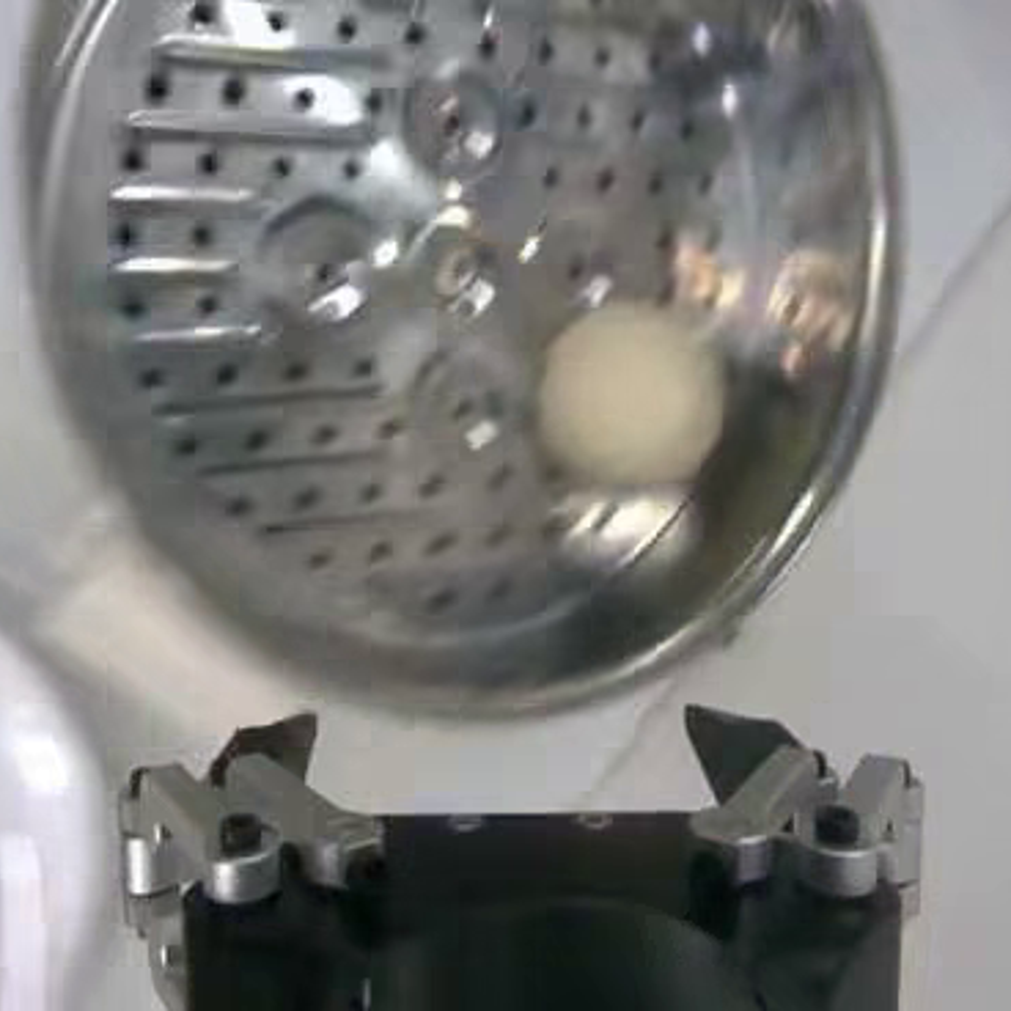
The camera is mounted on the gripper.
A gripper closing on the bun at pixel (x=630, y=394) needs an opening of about 7.0 cm.
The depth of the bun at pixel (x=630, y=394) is 33.7 cm.
